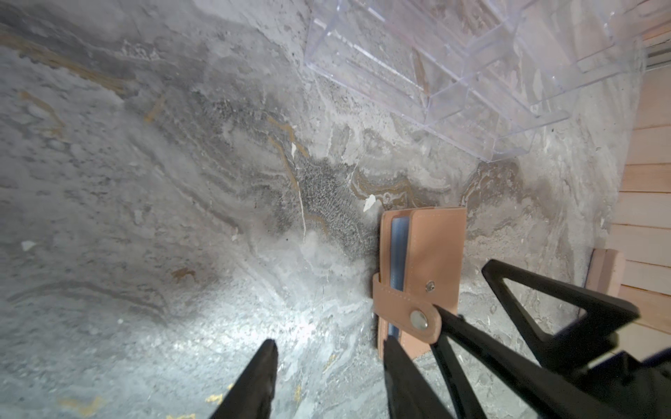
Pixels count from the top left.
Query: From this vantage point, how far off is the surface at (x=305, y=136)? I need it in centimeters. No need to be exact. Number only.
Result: 13
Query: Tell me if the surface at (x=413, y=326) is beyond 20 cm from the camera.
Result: nope
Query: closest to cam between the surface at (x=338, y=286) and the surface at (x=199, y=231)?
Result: surface at (x=199, y=231)
